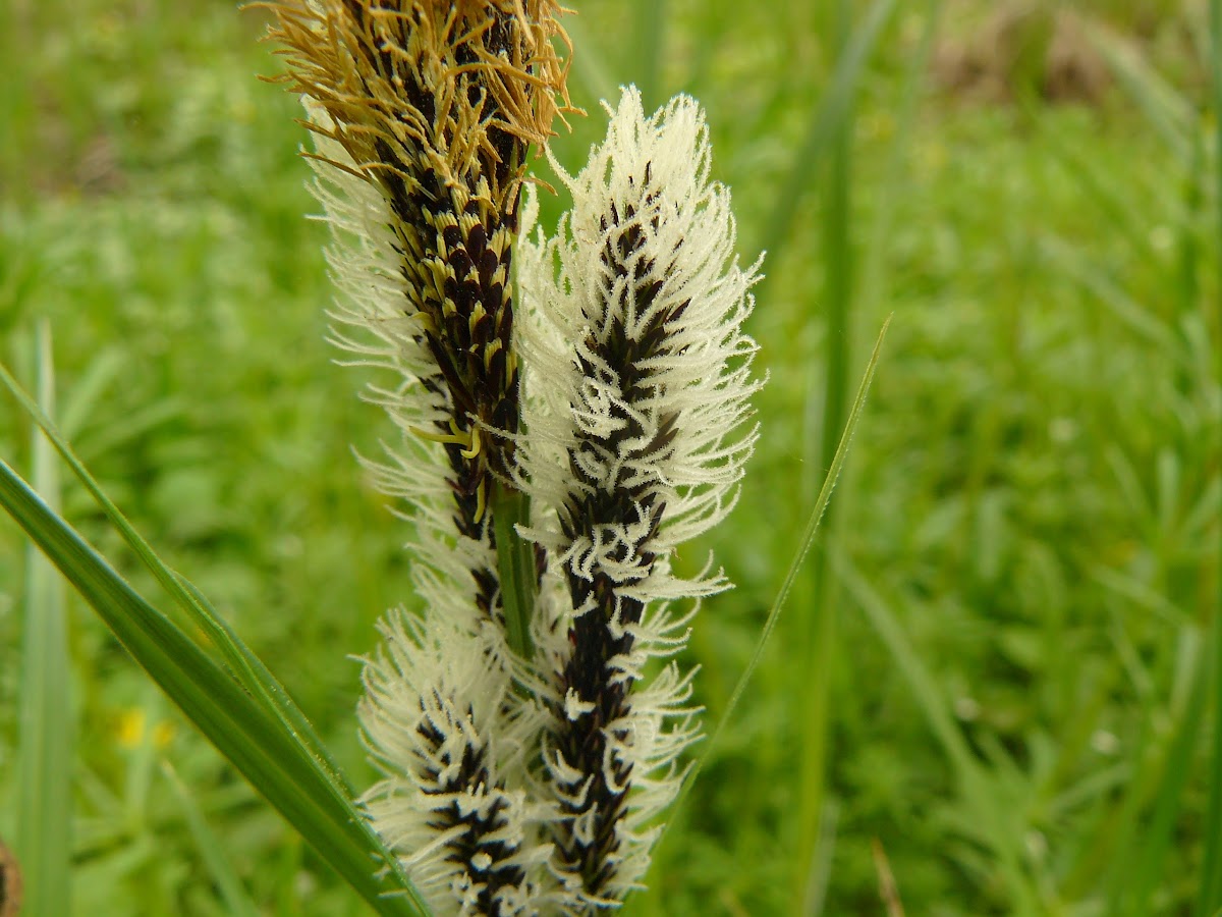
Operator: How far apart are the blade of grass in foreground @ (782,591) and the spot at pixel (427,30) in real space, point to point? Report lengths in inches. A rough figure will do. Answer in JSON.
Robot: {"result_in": 1}
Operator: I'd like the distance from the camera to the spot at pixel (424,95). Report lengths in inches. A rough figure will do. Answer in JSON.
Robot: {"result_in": 2}
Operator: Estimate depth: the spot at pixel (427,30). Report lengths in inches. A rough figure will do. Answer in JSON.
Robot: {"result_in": 2}
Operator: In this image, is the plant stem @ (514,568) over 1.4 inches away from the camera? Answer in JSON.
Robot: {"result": true}
